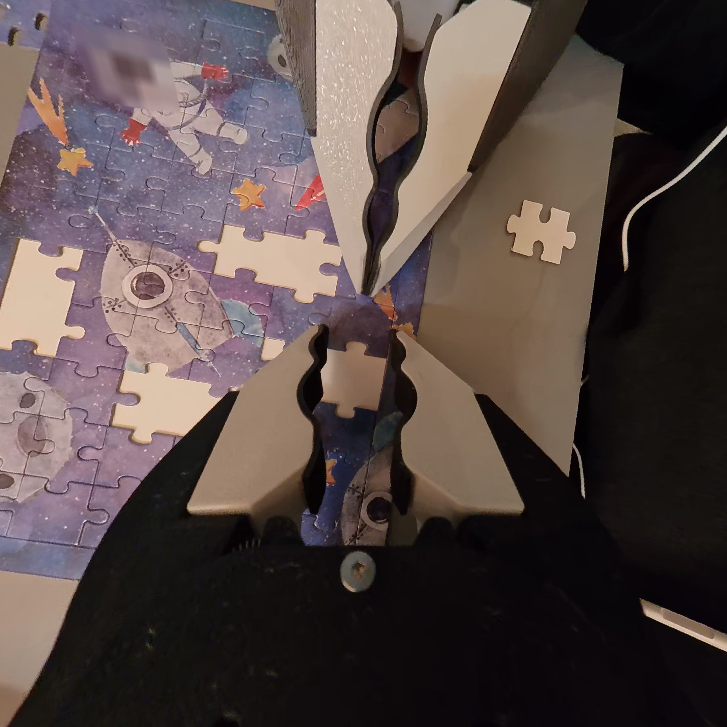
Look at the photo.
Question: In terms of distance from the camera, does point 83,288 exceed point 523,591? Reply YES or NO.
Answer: YES

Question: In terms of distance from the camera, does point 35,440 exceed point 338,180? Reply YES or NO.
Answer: YES

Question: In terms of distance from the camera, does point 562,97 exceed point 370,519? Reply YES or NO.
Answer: YES

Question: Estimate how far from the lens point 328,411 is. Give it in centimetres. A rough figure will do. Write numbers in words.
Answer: fifteen centimetres

